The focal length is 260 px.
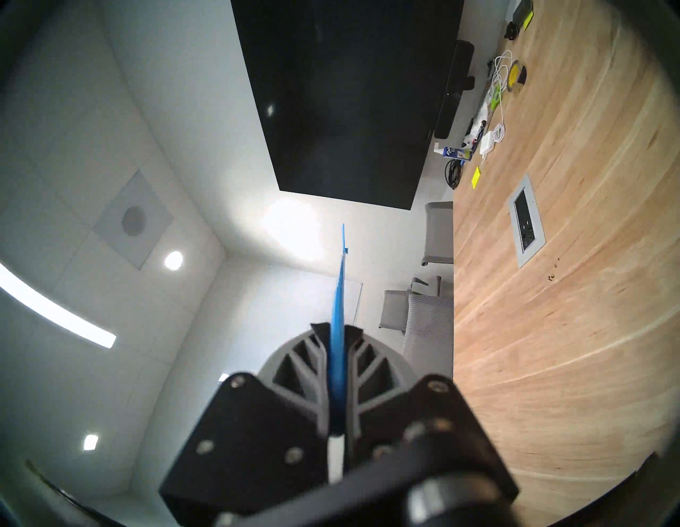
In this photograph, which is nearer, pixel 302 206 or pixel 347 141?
pixel 347 141

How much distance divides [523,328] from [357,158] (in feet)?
4.08

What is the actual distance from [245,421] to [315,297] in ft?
9.75

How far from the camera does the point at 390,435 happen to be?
61 millimetres

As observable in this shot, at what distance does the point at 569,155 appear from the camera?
1.514 ft

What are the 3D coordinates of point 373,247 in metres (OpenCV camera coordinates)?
(0.340, -0.129, 2.428)

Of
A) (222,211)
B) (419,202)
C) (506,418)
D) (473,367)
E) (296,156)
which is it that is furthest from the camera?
(222,211)

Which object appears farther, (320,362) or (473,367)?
(473,367)

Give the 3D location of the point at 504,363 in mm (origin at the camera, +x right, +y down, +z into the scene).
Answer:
(419, 258, 602)

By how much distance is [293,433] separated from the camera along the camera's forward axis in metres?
0.06

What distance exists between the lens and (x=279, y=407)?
0.07 m

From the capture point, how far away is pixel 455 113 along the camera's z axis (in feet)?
3.67

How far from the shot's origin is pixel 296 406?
7.1 centimetres

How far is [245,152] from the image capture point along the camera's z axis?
1784mm

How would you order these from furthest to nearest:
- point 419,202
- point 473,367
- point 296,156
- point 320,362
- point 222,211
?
1. point 222,211
2. point 419,202
3. point 296,156
4. point 473,367
5. point 320,362

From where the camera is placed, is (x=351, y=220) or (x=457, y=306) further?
(x=351, y=220)

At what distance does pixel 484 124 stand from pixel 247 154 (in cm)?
150.2

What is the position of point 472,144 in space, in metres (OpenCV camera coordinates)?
(0.657, -0.568, 1.188)

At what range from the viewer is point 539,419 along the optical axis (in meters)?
0.41

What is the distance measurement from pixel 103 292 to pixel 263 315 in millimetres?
1574

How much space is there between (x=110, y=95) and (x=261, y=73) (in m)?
1.19

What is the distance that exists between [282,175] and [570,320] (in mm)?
1705

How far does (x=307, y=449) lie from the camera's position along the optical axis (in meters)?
0.06
